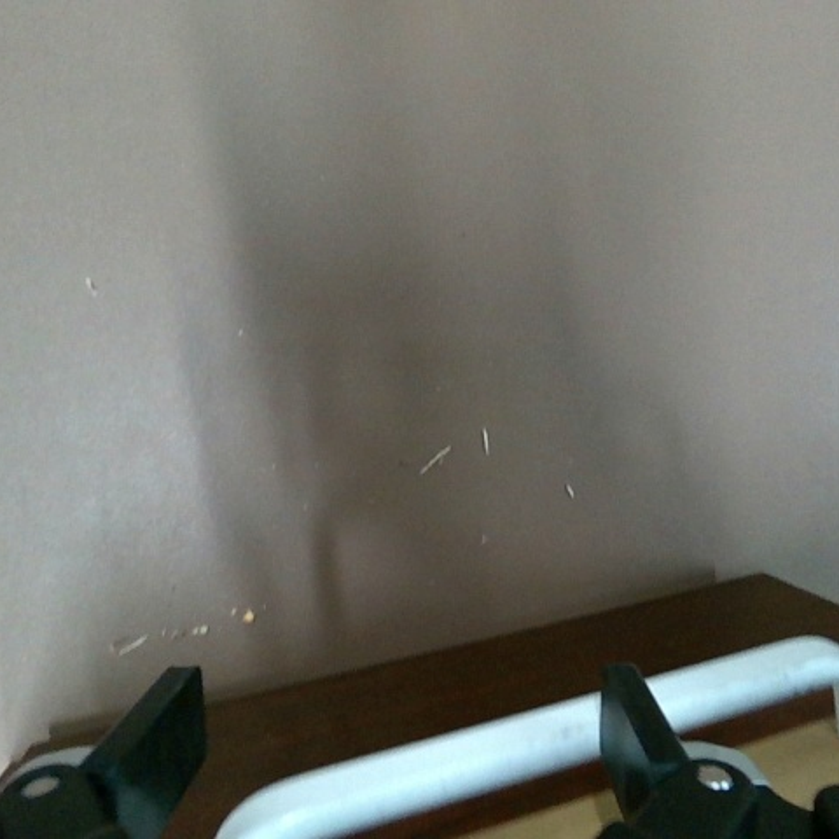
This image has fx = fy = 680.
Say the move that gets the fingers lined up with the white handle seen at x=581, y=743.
4.7 cm right / 2.6 cm down
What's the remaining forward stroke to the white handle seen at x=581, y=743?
About 1.7 cm
